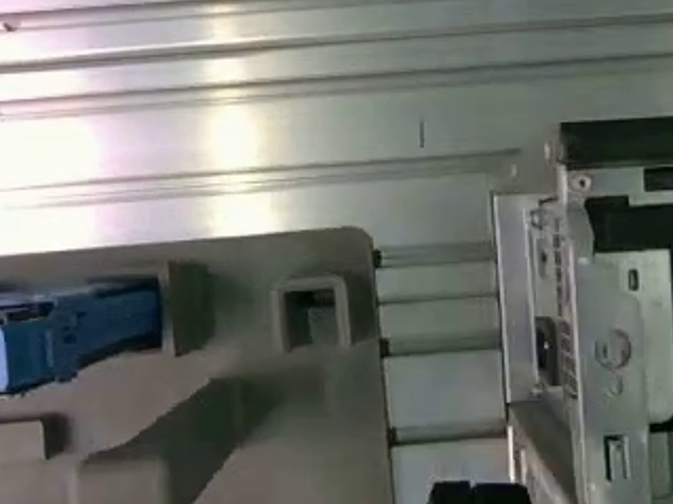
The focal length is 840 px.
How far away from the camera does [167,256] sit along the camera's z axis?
0.380m

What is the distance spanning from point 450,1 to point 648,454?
0.232 meters

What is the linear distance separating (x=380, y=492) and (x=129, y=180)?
17.8 cm

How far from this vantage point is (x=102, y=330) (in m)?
0.278

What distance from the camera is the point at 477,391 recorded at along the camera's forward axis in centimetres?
37.3

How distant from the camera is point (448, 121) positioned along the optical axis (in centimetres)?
37.2

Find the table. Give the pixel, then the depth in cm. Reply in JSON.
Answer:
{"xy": [7, 136], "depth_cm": 38.9}

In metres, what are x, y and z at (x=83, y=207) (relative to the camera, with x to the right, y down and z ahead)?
(-0.112, -0.020, 0.387)

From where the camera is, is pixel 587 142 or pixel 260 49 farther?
pixel 260 49

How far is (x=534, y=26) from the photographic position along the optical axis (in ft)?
1.206

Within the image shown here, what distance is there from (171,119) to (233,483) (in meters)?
0.163

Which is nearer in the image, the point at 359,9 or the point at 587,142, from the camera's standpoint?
the point at 587,142

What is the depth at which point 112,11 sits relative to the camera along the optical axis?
384mm

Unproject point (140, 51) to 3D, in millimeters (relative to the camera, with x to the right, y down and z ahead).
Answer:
(-88, -91, 383)

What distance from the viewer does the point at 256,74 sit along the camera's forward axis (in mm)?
379

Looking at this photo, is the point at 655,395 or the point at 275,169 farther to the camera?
the point at 275,169

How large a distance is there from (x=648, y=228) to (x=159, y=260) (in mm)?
236

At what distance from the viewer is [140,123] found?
15.12 inches
